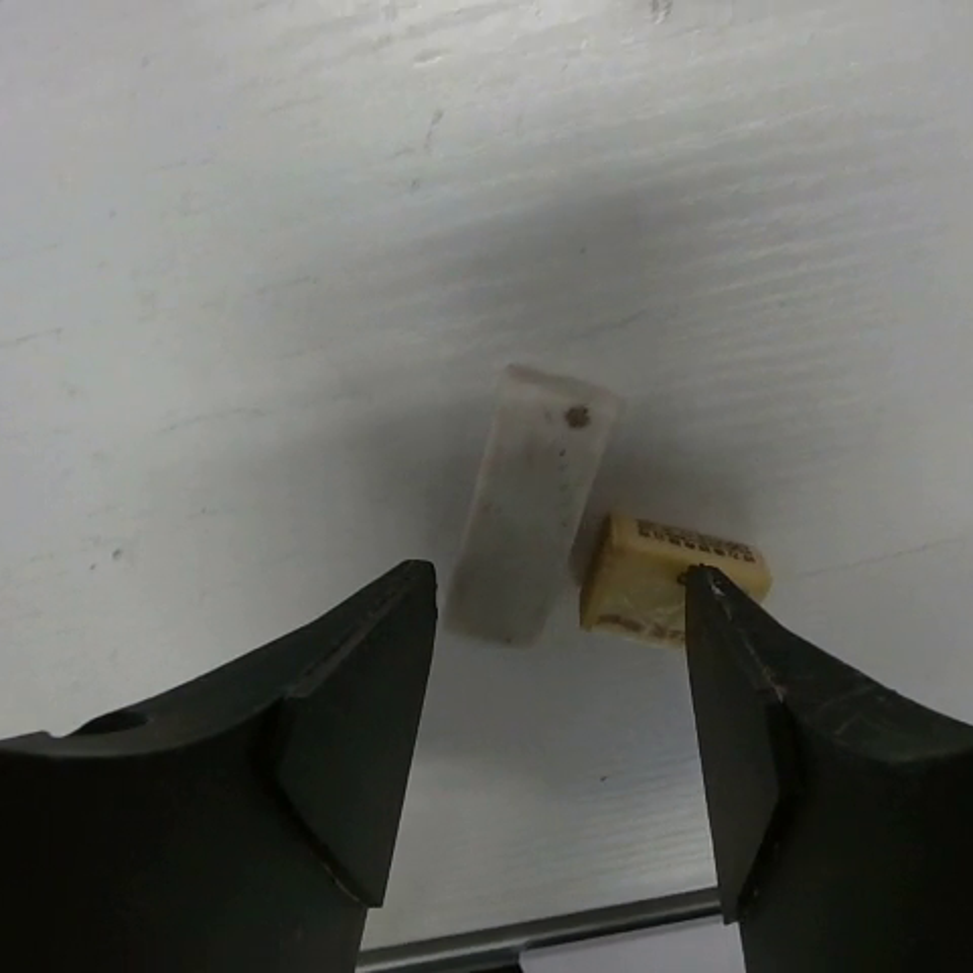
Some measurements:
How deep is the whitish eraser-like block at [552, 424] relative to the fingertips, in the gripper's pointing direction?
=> The whitish eraser-like block at [552, 424] is 1.9 centimetres ahead.
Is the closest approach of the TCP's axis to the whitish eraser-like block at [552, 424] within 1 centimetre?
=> No
